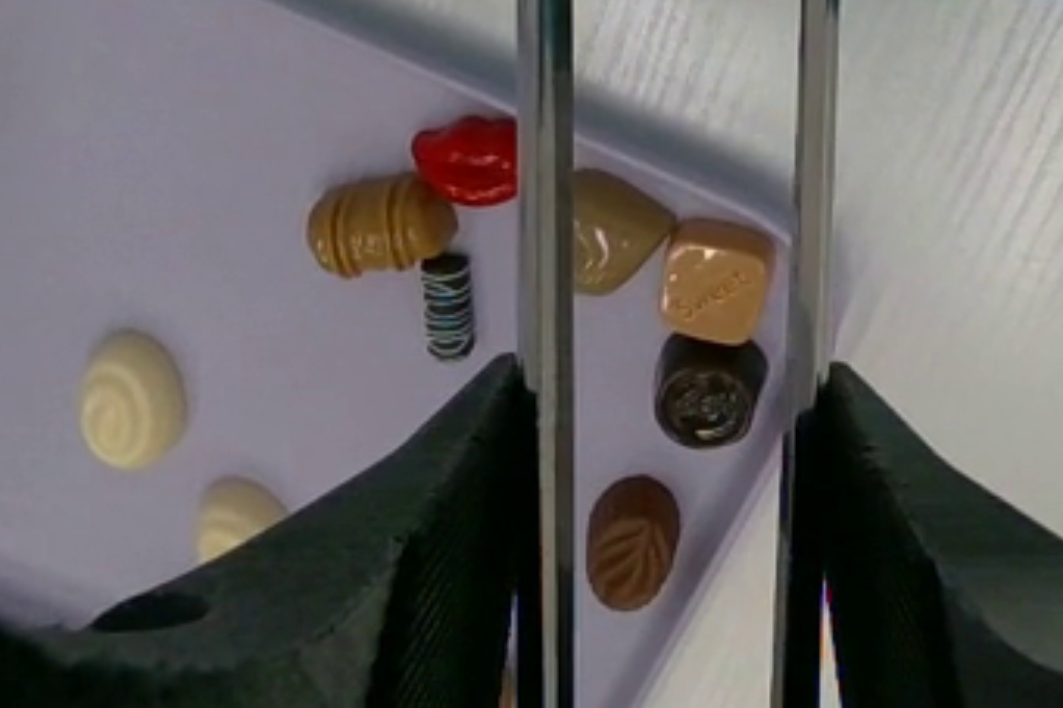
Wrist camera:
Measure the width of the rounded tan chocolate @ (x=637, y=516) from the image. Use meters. 0.023
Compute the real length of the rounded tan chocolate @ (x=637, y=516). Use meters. 0.035
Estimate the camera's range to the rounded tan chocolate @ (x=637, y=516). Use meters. 0.308
